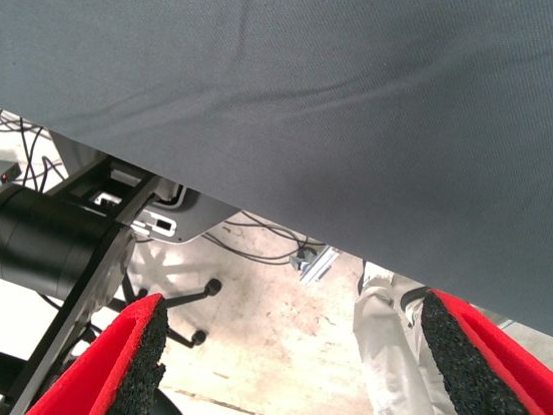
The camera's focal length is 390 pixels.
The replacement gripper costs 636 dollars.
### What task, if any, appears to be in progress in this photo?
No clear task is in progress, as the gripper is open and holds nothing beside a dark grey fabric-like surface.

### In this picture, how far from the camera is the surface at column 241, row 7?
approximately 0.5ft

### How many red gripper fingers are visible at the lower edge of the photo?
Two

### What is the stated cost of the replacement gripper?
The replacement gripper costs 636 dollars.

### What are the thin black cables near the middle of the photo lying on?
The thin black cables are lying on the pale floor.

